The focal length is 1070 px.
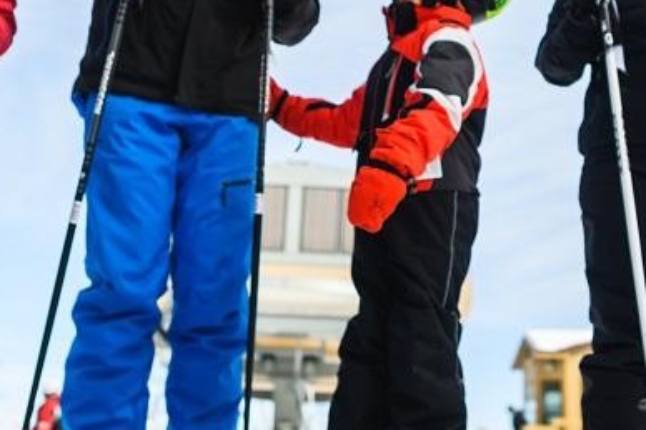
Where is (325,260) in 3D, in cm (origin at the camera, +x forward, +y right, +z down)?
(1750, 5, 74)

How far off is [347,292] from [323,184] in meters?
2.93

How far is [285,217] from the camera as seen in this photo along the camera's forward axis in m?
18.2

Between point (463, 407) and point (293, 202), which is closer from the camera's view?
point (463, 407)

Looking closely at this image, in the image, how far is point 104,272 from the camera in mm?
3276

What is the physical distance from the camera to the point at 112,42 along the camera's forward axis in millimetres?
3470

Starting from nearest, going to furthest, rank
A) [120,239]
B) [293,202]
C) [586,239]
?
[120,239]
[586,239]
[293,202]

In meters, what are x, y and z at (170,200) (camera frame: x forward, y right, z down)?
(3.46, -0.49, -0.05)

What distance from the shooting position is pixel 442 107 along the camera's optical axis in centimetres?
350

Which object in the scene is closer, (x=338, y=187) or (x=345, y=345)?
(x=345, y=345)

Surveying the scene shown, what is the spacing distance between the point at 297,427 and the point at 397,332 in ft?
38.4

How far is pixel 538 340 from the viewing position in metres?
19.5

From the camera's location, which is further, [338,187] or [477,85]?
[338,187]

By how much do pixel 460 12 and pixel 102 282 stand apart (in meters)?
1.61

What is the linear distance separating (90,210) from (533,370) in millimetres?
16842

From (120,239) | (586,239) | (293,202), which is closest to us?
(120,239)

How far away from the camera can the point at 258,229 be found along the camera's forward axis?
3.43 meters

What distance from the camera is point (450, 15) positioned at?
384 cm

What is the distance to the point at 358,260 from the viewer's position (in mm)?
3678

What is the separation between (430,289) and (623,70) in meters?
1.20

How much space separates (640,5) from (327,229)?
14.1 m

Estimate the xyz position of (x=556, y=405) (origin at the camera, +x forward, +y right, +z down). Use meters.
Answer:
(19.09, 4.17, 3.39)

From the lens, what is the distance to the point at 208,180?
3506 millimetres
